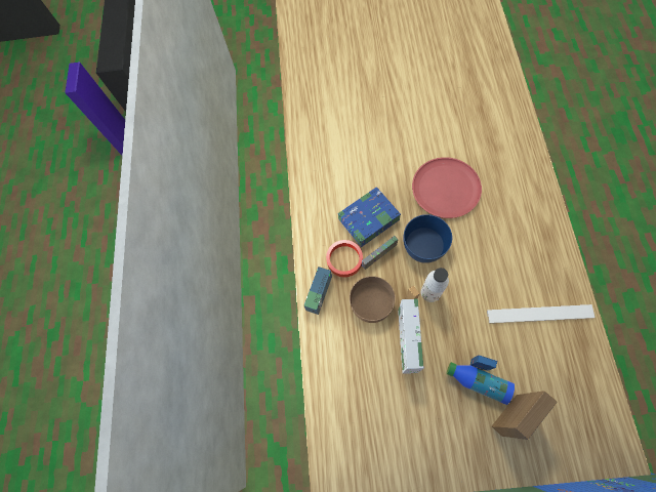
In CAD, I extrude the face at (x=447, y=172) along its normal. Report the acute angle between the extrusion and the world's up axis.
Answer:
0°.
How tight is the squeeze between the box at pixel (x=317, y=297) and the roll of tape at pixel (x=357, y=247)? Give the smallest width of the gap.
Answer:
0.008 m.
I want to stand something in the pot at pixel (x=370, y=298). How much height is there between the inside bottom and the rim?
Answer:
0.039 m.
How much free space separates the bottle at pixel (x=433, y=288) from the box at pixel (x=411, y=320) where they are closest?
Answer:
0.039 m.
